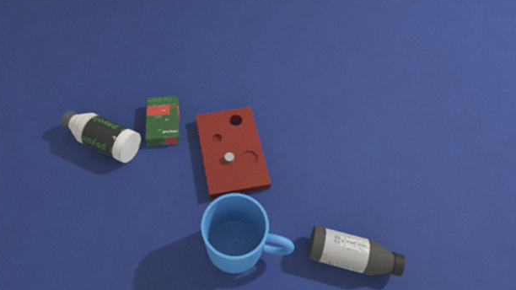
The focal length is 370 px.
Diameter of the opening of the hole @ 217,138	0.6 inches
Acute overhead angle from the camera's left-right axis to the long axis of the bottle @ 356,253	14°
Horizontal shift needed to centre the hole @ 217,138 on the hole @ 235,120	1.8 inches
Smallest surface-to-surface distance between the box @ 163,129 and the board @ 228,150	1.2 inches
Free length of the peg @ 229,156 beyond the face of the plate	0.3 inches
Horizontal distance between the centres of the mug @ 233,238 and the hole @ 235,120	8.1 inches
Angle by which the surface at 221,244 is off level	0°
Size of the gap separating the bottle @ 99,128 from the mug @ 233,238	6.9 inches
